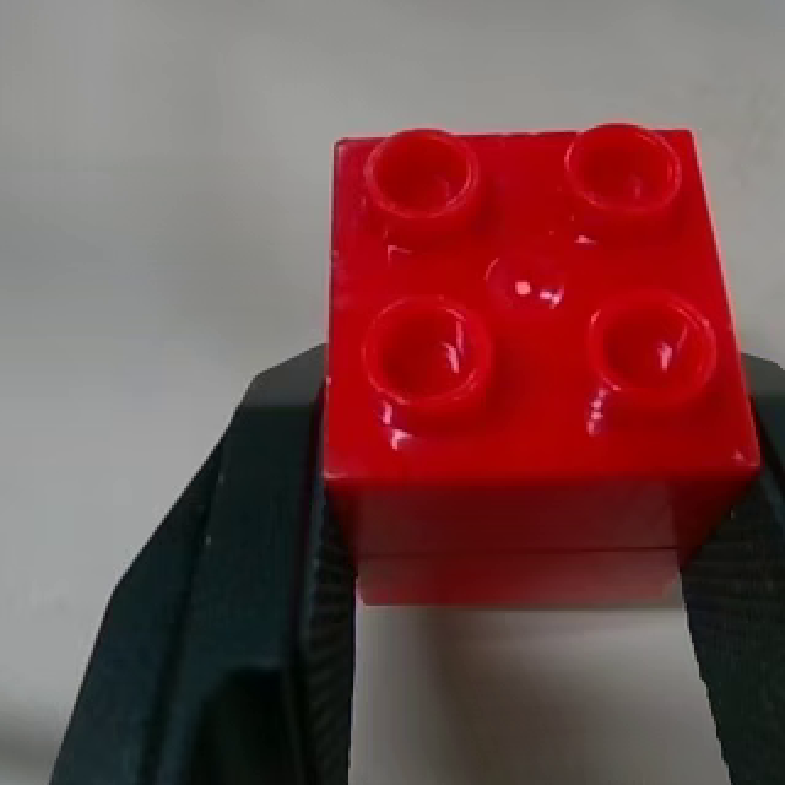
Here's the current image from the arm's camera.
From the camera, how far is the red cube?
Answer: Approximately 2.8 inches
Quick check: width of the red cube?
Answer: Approximately 1.2 inches
